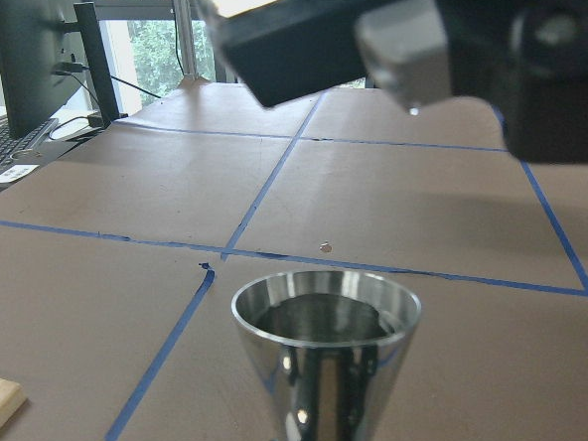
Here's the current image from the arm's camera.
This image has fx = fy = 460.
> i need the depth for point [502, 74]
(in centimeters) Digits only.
7.4
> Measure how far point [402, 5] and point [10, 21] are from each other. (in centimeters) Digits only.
88.1
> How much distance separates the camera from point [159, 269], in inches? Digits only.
20.8
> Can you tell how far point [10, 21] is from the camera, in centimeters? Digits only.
74.9
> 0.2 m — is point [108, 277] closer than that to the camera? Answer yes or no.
no
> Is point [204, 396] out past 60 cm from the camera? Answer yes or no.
no
